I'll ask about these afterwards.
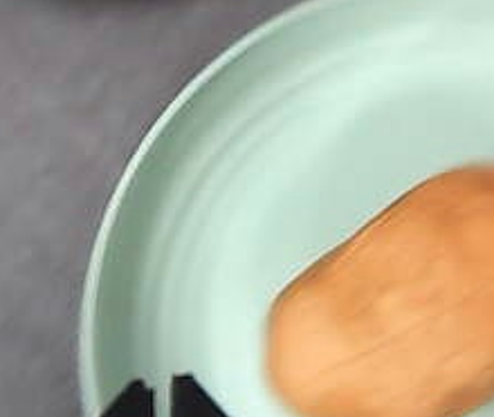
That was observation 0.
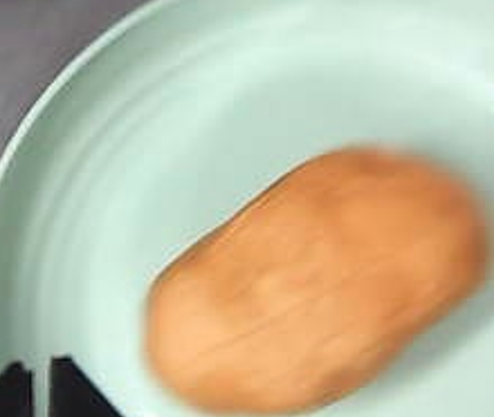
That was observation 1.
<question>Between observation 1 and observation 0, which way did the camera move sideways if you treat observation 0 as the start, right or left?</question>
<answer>right</answer>
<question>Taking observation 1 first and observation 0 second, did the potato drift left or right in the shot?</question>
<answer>right</answer>
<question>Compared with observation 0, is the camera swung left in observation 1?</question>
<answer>no</answer>
